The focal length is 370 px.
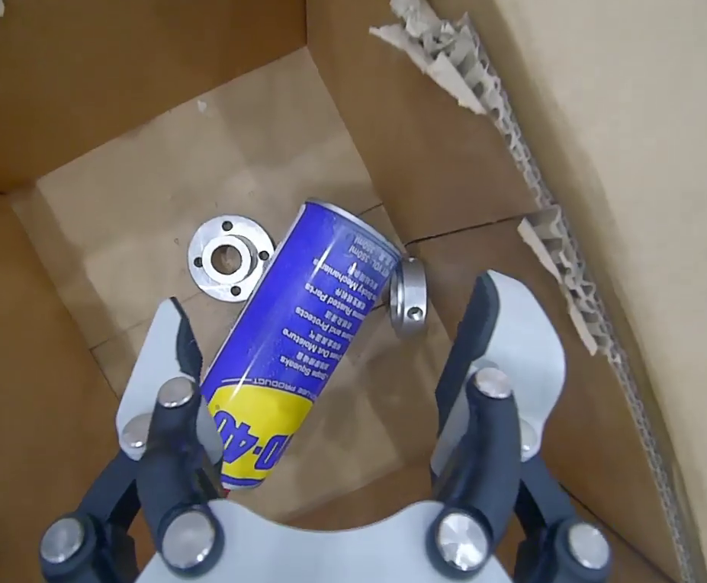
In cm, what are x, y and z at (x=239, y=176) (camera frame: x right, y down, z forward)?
(-7.4, -7.3, 23.6)

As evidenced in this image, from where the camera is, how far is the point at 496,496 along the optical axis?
0.07 meters

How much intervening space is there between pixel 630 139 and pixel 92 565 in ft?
0.47

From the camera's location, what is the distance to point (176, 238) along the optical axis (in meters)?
0.24

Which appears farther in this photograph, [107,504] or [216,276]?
[216,276]

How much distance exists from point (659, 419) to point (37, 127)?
0.28 meters

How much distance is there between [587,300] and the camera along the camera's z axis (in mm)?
102

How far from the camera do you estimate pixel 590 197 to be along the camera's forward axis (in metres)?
0.09

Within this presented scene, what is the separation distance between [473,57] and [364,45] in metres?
0.08

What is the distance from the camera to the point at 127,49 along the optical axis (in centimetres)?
15.3

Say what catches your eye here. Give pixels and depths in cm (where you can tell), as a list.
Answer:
- flange (228, 260): 23.9 cm
- ring (409, 305)
- blue spray can (298, 343): 19.0 cm

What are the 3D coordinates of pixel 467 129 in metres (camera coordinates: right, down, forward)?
(0.035, -0.049, 0.111)

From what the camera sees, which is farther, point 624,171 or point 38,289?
point 38,289

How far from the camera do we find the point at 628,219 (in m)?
0.09

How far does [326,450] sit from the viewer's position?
0.860ft

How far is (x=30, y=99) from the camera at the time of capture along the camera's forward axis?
152 mm

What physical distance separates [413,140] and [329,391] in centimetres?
17.5

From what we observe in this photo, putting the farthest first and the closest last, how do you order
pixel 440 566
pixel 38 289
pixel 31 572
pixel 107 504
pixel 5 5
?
pixel 38 289
pixel 31 572
pixel 5 5
pixel 107 504
pixel 440 566
